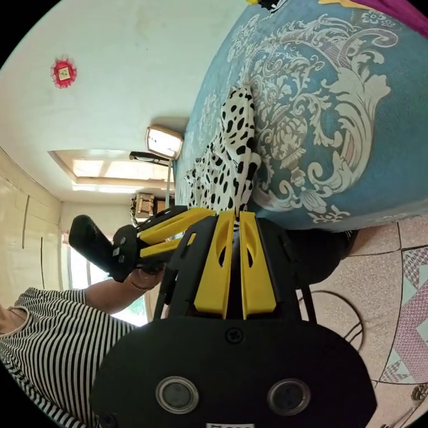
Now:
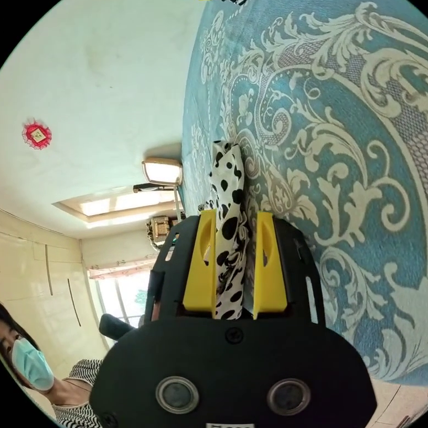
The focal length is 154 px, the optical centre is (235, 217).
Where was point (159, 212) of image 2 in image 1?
[146, 188]
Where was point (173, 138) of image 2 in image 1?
[183, 112]
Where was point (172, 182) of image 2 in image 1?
[169, 156]
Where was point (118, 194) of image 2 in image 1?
[113, 158]
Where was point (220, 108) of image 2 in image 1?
[240, 71]
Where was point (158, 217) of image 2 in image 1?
[144, 193]
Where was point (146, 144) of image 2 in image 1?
[157, 111]
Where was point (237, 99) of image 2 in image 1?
[254, 63]
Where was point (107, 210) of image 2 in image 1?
[97, 175]
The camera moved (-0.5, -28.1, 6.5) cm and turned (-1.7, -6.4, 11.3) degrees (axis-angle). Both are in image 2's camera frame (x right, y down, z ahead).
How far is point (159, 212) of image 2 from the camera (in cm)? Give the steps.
In image 1: (146, 188)
Lens distortion: too large to triangulate
Estimated depth ≈ 349.8 cm
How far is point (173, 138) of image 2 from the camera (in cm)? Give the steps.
In image 1: (183, 112)
Lens distortion: too large to triangulate
Estimated depth ≈ 139.1 cm
